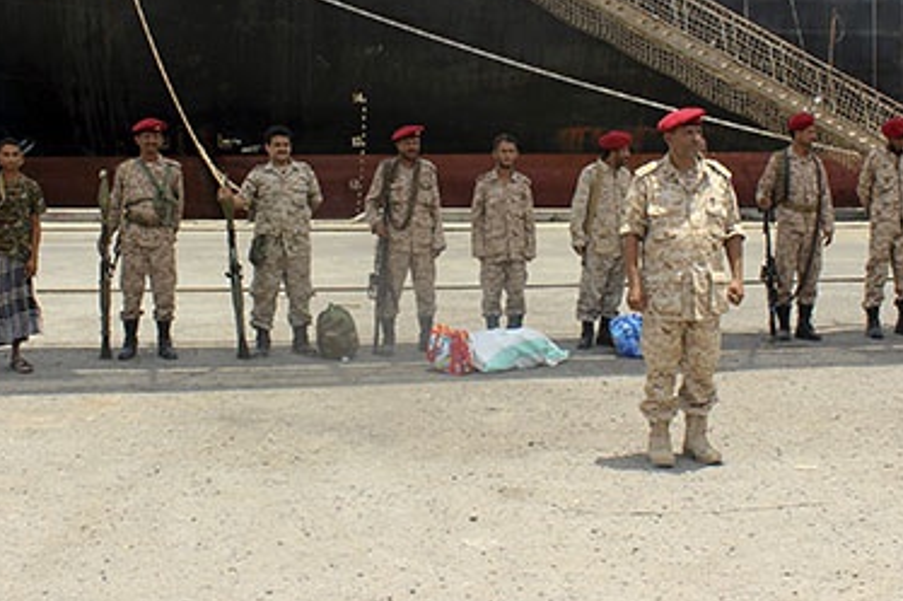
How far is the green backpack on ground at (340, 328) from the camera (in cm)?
690.6
